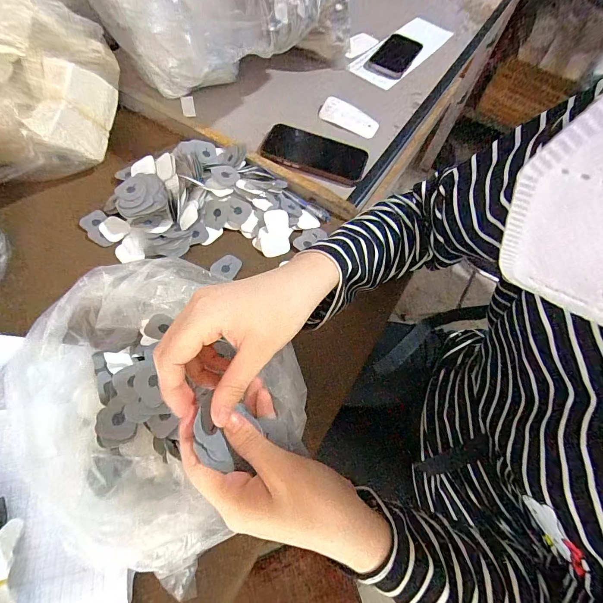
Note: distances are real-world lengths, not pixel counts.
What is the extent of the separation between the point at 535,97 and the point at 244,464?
1759mm

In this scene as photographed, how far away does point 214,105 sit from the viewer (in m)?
0.584

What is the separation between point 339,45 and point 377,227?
0.512 meters

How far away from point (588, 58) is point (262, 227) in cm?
163.5

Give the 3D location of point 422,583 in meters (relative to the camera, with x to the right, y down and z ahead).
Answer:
(0.078, 0.181, 0.221)

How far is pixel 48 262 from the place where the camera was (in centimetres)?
44.6

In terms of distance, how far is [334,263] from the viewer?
0.920ft

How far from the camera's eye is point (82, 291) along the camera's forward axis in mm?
336

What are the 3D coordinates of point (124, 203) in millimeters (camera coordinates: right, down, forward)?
(-235, -130, 456)

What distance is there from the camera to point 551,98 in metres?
1.368

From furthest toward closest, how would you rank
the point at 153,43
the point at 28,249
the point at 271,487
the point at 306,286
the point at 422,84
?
the point at 422,84 → the point at 153,43 → the point at 28,249 → the point at 306,286 → the point at 271,487

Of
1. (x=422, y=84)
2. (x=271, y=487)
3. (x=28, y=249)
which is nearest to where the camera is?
(x=271, y=487)

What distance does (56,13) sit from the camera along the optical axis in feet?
1.482

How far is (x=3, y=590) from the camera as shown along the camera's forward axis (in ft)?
0.866

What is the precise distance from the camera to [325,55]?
0.655 m

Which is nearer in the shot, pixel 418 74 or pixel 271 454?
pixel 271 454

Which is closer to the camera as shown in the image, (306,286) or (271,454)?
(271,454)

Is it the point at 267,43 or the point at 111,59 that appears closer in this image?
the point at 267,43

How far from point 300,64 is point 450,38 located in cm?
39.8

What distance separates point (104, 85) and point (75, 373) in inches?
15.96

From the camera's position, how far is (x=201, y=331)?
223mm

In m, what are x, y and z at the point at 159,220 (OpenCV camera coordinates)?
(-0.194, -0.111, 0.469)

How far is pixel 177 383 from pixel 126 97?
55.1cm
